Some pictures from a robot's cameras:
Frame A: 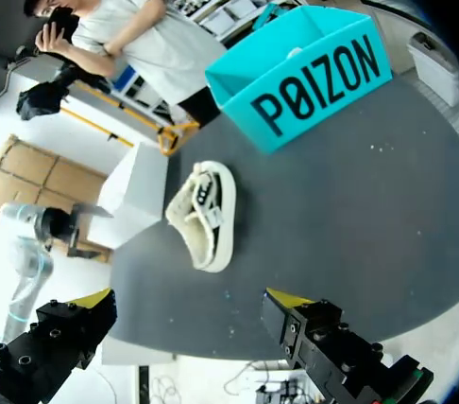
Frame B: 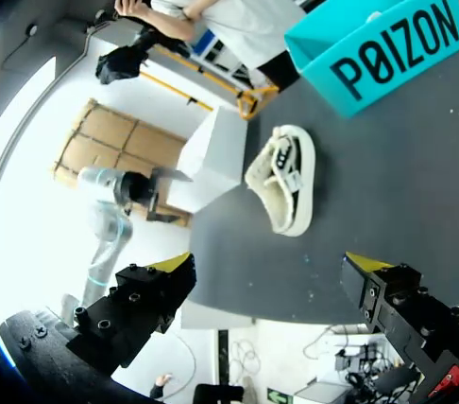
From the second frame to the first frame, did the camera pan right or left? right
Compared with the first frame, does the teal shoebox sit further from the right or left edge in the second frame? left
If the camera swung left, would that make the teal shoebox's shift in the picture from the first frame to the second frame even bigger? yes
